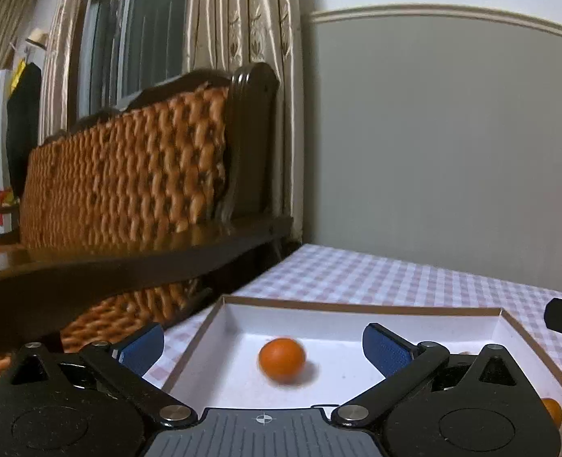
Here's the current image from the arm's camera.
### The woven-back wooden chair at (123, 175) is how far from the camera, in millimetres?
708 millimetres

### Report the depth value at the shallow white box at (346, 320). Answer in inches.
11.7 inches

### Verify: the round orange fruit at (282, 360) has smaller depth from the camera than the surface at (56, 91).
Yes

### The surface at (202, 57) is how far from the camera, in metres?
0.672 metres

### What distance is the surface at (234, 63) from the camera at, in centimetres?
63.6 centimetres

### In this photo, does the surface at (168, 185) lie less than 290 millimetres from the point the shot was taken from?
No

